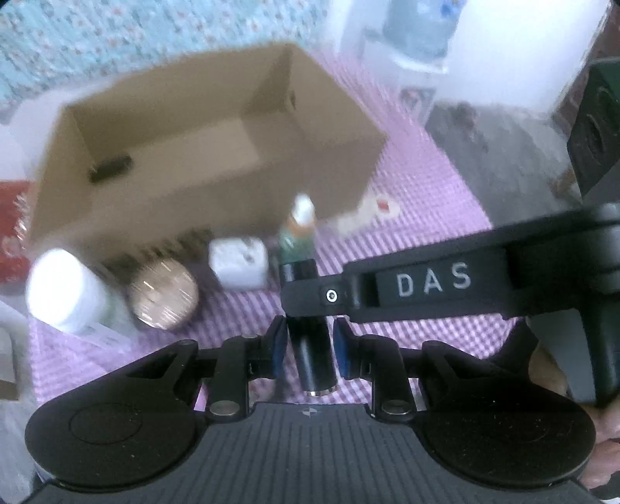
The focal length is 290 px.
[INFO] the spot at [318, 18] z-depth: 73.0 cm.
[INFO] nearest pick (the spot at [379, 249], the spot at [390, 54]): The spot at [379, 249].
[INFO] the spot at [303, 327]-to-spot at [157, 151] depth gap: 17.6 cm.
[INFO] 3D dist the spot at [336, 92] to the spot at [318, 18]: 76.9 cm.
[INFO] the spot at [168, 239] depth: 19.3 cm.
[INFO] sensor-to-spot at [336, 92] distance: 27.5 cm.
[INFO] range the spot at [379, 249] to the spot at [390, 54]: 88.3 cm.
